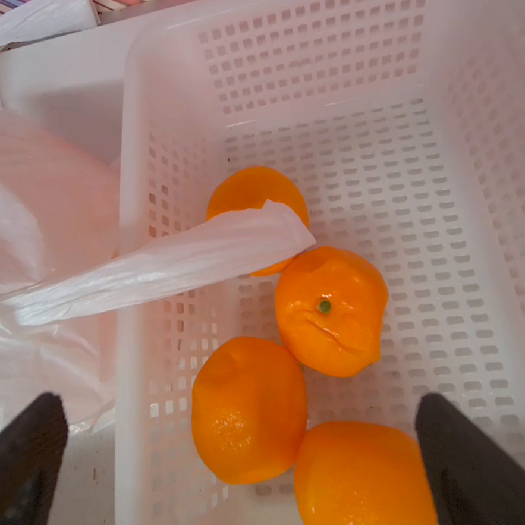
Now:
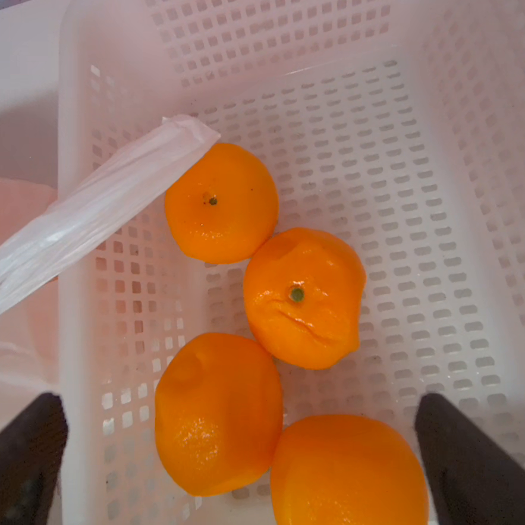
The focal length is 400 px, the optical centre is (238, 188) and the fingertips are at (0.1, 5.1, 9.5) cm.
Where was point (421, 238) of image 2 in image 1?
[442, 264]
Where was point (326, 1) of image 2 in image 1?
[360, 44]
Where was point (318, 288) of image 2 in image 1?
[345, 302]
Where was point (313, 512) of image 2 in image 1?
[335, 500]
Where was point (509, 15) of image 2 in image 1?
out of view
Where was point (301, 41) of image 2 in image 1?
[334, 77]
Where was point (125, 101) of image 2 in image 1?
[176, 124]
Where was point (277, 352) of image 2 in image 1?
[304, 358]
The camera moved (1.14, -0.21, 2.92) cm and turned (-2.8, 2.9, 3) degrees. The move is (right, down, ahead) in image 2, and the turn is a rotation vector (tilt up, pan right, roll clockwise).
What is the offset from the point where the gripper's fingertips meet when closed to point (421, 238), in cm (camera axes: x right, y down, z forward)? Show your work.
Same point in image 1: (442, 264)
Lens distortion: small
Without the rotation = (442, 264) rotated by (2.8, -2.9, -3) degrees = (419, 232)
Disparity in y = 232 - 238 = -6 px, too small to triangulate
Estimated depth ≈ 27.0 cm
Right of the camera ≈ 12.4 cm
Down from the camera ≈ 3.2 cm
Offset = (right, down, depth) - fingertips = (12.4, 3.2, 27.0) - (0.1, 5.1, 9.5) = (12.3, -1.9, 17.5) cm
Between the fingers? no
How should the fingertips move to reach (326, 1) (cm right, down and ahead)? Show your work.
Same point in image 1: (360, 44)
Lens distortion: small, but non-square pixels can throw off triangulation
Estimated depth ≈ 28.0 cm
Right of the camera ≈ 6.2 cm
Down from the camera ≈ -12.2 cm
Offset = (right, down, depth) - fingertips = (6.2, -12.2, 28.0) - (0.1, 5.1, 9.5) = (6.1, -17.3, 18.5) cm
Between the fingers? no
